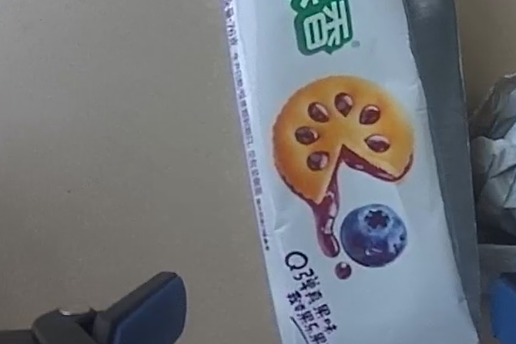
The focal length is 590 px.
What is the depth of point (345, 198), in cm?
15.1
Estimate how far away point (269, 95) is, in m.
0.153
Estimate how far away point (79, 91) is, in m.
0.192
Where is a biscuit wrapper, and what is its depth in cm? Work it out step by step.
Position in the image: (363, 282)
Opposite edges: (242, 134), (425, 95)
Span in the image = √((425 - 242)² + (134 - 95)²) = 187 px
Actual span ≈ 4.9 cm
Depth = focal length · actual span / span in the image = 590 · 4.9 / 187 = 15.5 cm
